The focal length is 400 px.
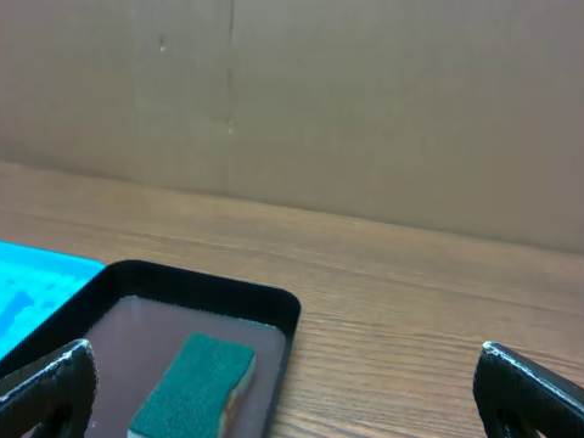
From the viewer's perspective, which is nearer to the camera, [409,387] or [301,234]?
[409,387]

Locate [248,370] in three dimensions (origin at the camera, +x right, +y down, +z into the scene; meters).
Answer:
(-0.032, 0.112, 0.292)

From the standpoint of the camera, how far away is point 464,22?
500 mm

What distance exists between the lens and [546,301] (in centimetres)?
47.5

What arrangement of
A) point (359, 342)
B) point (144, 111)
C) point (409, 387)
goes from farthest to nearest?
point (144, 111) > point (359, 342) > point (409, 387)

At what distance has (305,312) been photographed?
40.5cm

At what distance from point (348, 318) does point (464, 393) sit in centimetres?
12.1

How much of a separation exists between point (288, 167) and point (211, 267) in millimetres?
230

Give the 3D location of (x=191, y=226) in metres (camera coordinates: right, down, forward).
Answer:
(-0.139, 0.011, 0.544)

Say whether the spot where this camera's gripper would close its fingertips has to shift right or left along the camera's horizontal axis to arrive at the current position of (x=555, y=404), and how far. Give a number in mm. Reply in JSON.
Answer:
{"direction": "right", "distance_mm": 48}

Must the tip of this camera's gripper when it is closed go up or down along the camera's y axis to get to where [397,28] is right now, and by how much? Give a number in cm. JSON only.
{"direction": "up", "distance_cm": 28.2}

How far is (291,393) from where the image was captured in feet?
1.018

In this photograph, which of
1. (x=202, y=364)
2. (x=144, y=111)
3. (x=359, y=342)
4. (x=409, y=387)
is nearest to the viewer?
(x=202, y=364)

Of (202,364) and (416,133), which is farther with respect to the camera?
(416,133)

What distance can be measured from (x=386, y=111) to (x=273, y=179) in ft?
0.657

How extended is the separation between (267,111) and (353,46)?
15.0 cm

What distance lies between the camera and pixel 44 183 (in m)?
0.622

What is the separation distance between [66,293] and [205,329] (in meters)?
0.146

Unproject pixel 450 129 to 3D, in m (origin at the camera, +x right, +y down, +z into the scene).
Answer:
(0.224, -0.127, 0.561)

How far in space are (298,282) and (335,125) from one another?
0.253m

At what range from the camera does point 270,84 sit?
0.567 metres

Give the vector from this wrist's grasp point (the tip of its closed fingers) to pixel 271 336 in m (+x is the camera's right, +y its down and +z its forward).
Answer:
(-0.016, 0.073, 0.266)

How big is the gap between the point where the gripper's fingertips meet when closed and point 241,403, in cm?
22.7

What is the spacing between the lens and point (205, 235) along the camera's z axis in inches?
20.76

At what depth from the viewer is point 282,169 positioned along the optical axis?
2.047ft

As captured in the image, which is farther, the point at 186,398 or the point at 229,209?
the point at 229,209

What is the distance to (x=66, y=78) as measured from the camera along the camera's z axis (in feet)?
1.991
